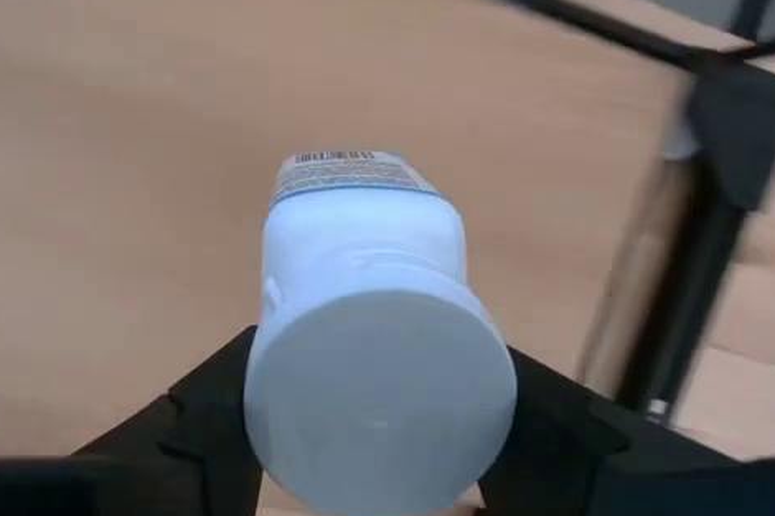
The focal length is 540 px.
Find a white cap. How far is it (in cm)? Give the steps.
Pixel: (381, 381)
Opposite edges: (246, 391), (515, 391)
Apparent span = 515 - 246 = 269 px
Actual span ≈ 3.9 cm
Distance = focal length * actual span / apparent span = 540 * 3.9 / 269 = 7.8 cm
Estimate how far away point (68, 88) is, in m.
0.187
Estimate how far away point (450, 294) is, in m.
0.076
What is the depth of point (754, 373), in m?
0.288
